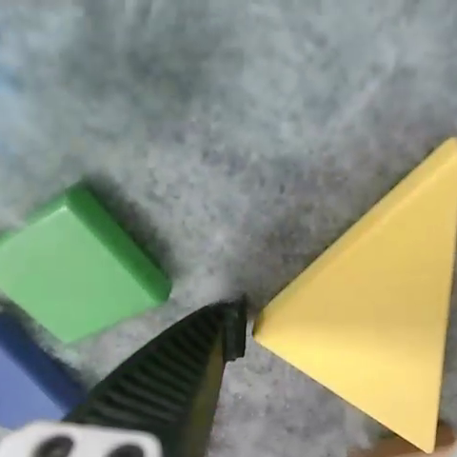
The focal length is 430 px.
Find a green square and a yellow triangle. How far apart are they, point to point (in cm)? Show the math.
Green square: pixel (64, 268), depth ≈ 10.8 cm
Yellow triangle: pixel (383, 305), depth ≈ 10.9 cm
Offset in the image plane ≈ 8.0 cm
Depth offset = 10.9 - 10.8 = 0.1 cm
Straight-line distance = √(offset in the image plane² + depth offset²) = √(8.0² + 0.1²) = 8.0 cm
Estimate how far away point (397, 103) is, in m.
0.09
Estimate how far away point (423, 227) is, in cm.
9.7
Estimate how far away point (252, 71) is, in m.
0.08
